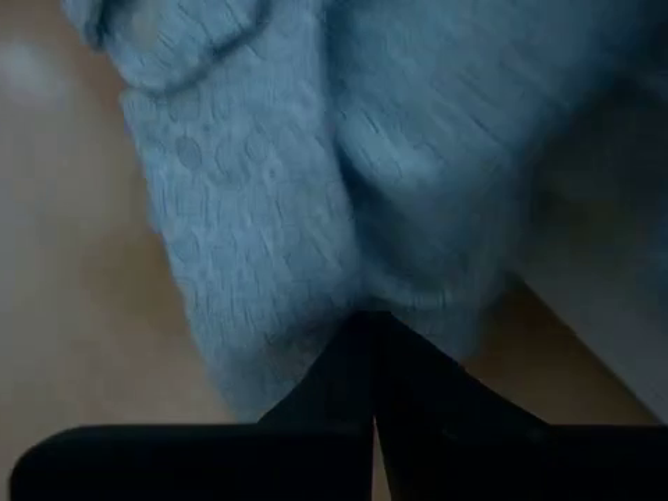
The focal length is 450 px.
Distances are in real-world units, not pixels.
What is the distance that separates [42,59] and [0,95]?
43 millimetres

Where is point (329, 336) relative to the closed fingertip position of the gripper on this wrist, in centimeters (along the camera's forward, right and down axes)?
(0.2, -1.0, 0.2)

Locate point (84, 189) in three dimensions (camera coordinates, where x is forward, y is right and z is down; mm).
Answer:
(223, -125, -30)

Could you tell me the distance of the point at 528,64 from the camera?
0.311 feet

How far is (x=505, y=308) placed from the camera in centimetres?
17.8

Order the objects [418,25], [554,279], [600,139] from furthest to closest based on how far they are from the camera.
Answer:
[554,279]
[600,139]
[418,25]

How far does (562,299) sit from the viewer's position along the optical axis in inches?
6.63

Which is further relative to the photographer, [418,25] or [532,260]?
[532,260]

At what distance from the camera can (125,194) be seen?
221mm

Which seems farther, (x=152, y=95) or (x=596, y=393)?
(x=596, y=393)

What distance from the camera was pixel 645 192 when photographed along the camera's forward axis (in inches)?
4.83

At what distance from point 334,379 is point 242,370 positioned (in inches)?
2.14

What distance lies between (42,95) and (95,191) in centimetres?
10.5

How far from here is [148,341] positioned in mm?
171

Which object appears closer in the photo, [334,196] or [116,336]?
[334,196]

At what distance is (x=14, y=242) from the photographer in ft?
0.666

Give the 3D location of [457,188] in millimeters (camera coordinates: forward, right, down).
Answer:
(101, 27, -14)

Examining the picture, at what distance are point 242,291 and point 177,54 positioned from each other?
55 mm

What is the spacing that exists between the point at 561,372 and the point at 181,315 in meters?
0.144

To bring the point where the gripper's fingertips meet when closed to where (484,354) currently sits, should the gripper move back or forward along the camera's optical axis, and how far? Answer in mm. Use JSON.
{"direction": "forward", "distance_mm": 57}

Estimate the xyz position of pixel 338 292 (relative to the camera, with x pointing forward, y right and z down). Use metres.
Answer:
(0.105, 0.001, 0.010)

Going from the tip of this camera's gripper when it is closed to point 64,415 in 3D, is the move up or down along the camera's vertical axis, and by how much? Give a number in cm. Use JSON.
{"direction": "down", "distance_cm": 3.8}

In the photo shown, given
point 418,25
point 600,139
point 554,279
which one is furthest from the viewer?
point 554,279

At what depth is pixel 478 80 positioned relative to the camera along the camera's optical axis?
3.76 inches

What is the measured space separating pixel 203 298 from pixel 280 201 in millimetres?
33

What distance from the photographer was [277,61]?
9.6cm

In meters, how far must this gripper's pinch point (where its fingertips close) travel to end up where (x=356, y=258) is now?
0.019
